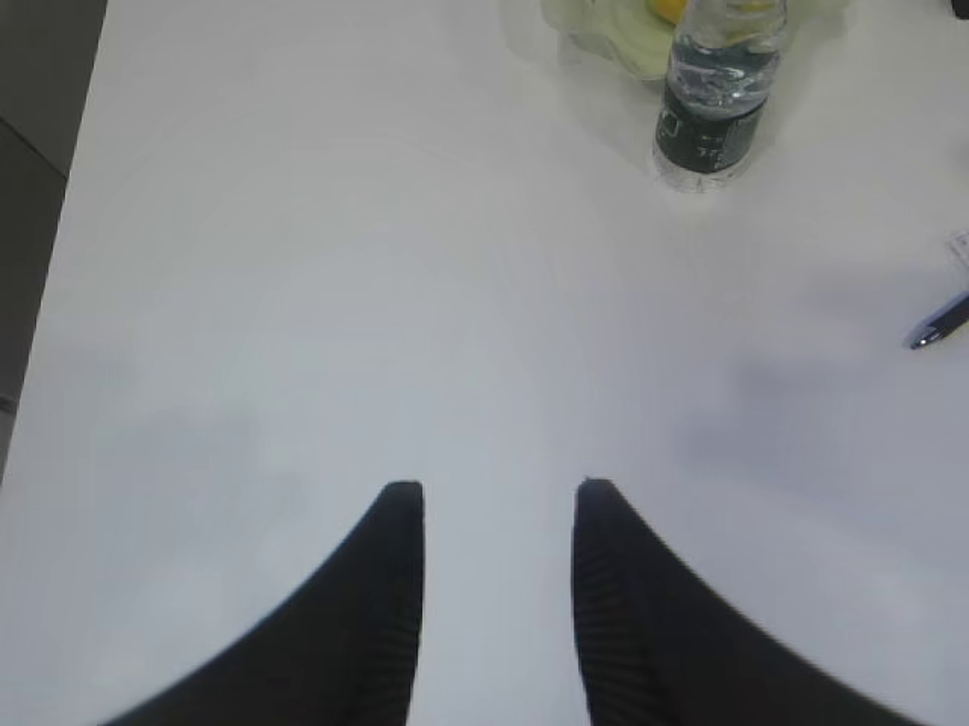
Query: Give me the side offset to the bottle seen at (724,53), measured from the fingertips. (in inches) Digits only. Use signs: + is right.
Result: +5
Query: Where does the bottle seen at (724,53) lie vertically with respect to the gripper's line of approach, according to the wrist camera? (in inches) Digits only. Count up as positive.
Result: +3
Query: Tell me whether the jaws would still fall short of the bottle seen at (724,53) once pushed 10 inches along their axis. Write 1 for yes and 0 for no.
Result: 1
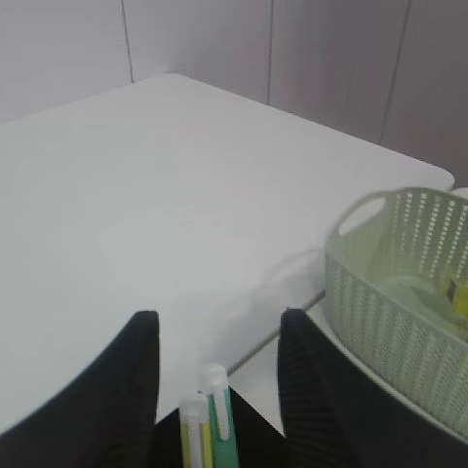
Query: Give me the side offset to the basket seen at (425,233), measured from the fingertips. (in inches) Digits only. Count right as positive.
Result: +8
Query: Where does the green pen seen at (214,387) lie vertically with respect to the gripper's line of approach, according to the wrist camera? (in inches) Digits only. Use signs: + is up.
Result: -4
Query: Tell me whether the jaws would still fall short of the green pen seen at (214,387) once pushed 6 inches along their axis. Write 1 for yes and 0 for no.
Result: 0
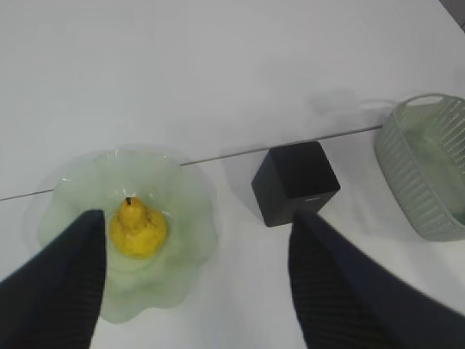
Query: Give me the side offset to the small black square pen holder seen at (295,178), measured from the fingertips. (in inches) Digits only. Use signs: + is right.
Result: +5
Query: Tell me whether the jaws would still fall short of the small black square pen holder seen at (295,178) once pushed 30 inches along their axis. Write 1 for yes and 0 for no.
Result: 0
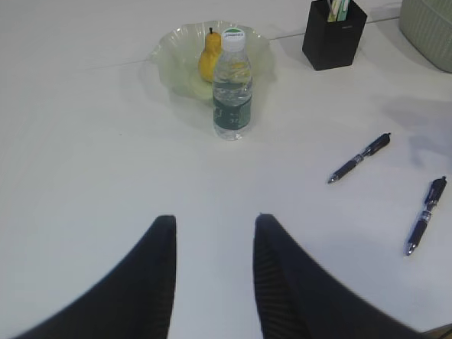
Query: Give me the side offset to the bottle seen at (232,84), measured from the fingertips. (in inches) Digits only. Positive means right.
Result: +1
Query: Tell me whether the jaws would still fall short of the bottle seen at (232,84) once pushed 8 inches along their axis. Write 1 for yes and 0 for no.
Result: 1
